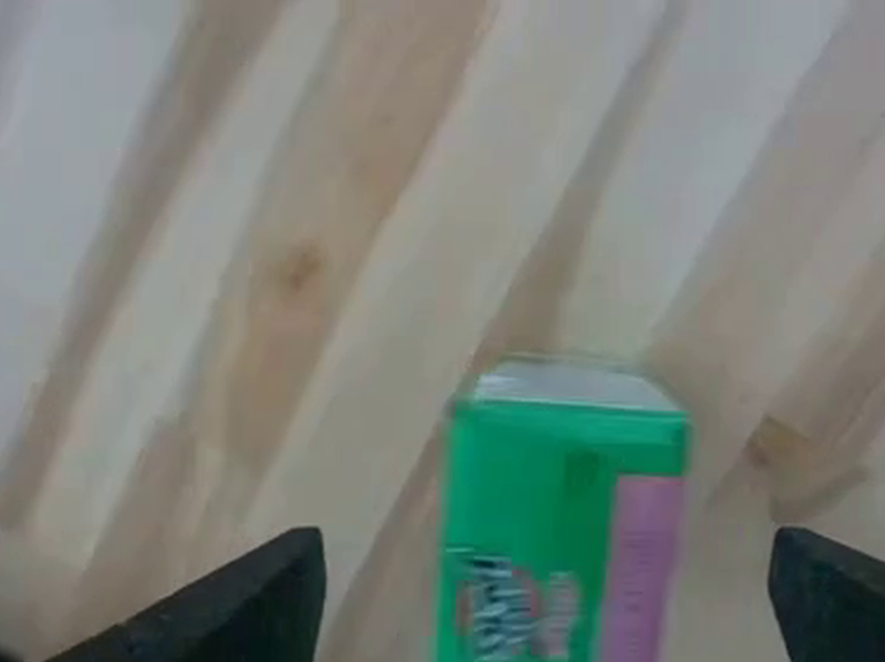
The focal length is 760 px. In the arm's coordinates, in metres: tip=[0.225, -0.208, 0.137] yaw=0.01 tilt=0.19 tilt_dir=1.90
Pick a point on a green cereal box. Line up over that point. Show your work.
Green cereal box: at (557, 595)
Spot straight below the gripper: (547, 516)
Error right in the image ≈ 0.002 m
Error up in the image ≈ -0.014 m
Image right, in the arm's axes = (cos(yaw), sin(yaw)) = (cos(0.01), sin(0.01)) = (1.000, 0.010)
Image up, in the arm's axes = (-sin(yaw), cos(yaw)) = (-0.010, 1.000)
Move = error right · image right + error up · image up = 0.002 · (1.000, 0.010) + (-0.014) · (-0.010, 1.000) = (0.002, -0.014) m
Target = tip + move = (0.225, -0.208) + (0.002, -0.014) = (0.227, -0.222) m
Length of the move = √(0.002² + (-0.014)²) = 0.014 m
Lined up before the move (within 0.02 m)? 0.014 < 0.02, so yes
